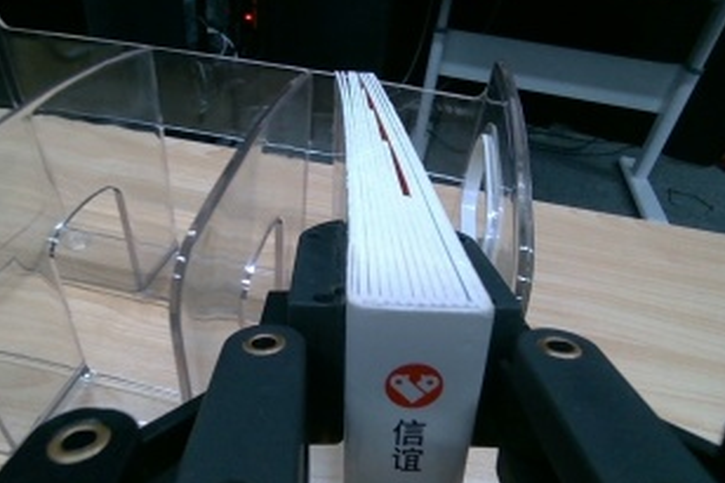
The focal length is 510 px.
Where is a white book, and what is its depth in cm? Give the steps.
Pixel: (420, 309)
Endpoints: (348, 302), (489, 300)
Span in the image = sqrt((489 - 348)**2 + (302 - 300)**2) = 141 px
True span ~ 1.9 cm
Distance from the camera = focal length * true span / span in the image = 510 * 1.9 / 141 = 6.9 cm
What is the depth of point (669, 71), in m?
1.504
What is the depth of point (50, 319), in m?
0.207
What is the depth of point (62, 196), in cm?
20.2
